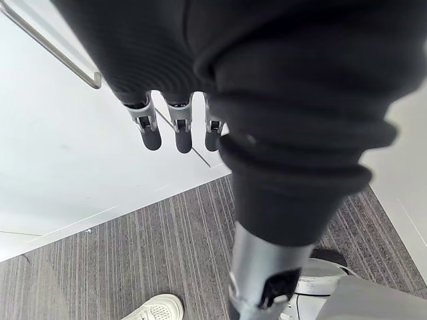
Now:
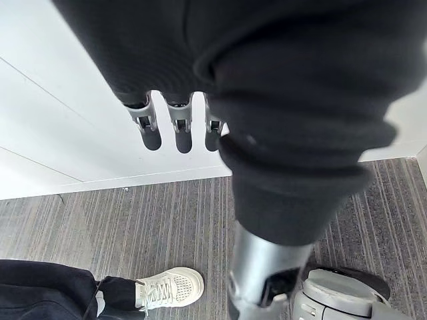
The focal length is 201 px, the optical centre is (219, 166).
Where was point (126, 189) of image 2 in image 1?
[89, 230]
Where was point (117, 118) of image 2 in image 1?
[38, 168]
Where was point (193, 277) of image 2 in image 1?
[169, 302]
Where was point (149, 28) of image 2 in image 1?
on the gripper
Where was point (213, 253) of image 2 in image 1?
[186, 271]
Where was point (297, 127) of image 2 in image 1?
on the gripper
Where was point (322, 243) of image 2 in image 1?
hidden
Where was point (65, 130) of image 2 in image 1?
out of view
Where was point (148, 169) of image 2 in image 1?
[101, 205]
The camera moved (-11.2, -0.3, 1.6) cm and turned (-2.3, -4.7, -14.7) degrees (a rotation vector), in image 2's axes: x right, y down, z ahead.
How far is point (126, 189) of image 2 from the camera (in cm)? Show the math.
Match in image 1: (89, 230)
Lens distortion: small
With the camera's turn undone = (89, 230) rotated by (2.3, 4.7, 14.7) degrees = (102, 188)
Parallax in x = 102 - 126 = -24 px
Pixels from centre = 102 - 219 = -117 px
Depth = (focal length * move right - pixels from centre * move ahead) / parallax = (201 * (-11.2) - (-117) * 1.6) / (-24) = (-2251.2 - (-187.2)) / (-24) = -2064 / (-24) = 86.0 cm
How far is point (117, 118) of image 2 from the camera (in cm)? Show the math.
Match in image 1: (38, 168)
Lens distortion: small
With the camera's turn undone = (38, 168) rotated by (2.3, 4.7, 14.7) degrees = (71, 119)
Parallax in x = 71 - 117 = -46 px
Pixels from centre = 71 - 219 = -148 px
Depth = (focal length * move right - pixels from centre * move ahead) / parallax = (201 * (-11.2) - (-148) * 1.6) / (-46) = (-2251.2 - (-236.8)) / (-46) = -2014.4 / (-46) = 43.8 cm
